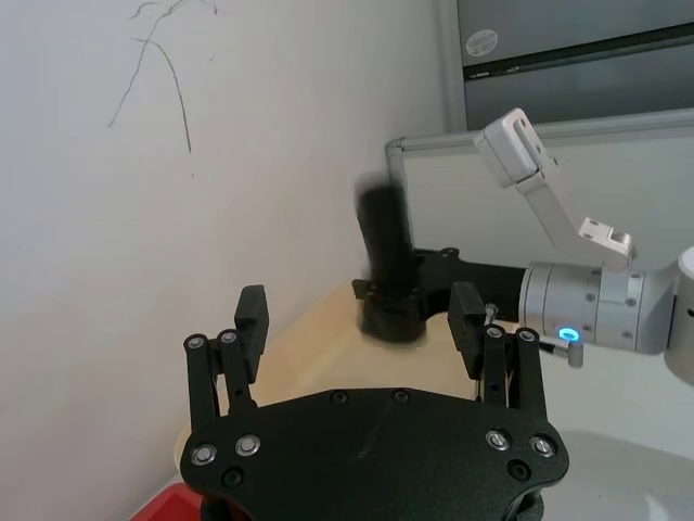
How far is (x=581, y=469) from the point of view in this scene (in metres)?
0.416

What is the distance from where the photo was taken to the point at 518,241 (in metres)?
0.715

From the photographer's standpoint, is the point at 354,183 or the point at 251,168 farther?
the point at 354,183

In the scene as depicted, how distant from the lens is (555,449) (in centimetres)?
10.6

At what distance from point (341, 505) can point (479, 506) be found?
0.100ft

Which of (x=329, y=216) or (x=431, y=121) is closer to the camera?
(x=329, y=216)

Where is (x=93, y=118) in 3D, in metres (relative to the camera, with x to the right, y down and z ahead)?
(-0.192, -0.109, 0.321)

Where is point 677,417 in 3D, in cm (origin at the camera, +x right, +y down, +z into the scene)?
(36.0, 16.8, 45.9)

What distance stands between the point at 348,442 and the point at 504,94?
908mm

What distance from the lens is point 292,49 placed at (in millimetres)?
498

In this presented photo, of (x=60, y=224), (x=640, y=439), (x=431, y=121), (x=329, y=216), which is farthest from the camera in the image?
(x=431, y=121)

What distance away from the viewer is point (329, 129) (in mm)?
585

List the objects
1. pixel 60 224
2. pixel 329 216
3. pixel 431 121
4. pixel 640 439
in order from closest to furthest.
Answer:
pixel 60 224
pixel 640 439
pixel 329 216
pixel 431 121

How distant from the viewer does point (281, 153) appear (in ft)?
1.671

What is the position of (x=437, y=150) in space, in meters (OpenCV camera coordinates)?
(0.152, -0.186, 0.708)

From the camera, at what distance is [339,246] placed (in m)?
0.647

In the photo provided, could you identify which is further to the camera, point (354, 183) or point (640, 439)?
point (354, 183)

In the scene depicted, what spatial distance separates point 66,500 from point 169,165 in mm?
305

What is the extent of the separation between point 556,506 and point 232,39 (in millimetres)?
537

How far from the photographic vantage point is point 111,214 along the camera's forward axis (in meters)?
0.352

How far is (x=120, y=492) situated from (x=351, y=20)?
637mm

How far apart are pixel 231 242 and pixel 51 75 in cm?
22.1

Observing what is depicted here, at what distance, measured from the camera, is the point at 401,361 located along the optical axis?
22.76 inches
